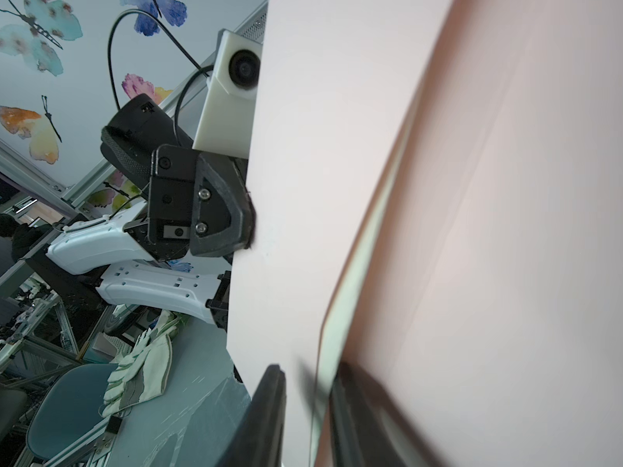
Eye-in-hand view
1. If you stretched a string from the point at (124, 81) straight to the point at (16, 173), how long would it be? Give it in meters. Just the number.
0.267
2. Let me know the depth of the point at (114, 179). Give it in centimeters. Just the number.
56.3
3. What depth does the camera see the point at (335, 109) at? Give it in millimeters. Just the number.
70
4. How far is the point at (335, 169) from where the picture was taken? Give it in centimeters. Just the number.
7.3
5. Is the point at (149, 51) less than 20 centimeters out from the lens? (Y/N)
N
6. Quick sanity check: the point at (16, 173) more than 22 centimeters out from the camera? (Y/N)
Y
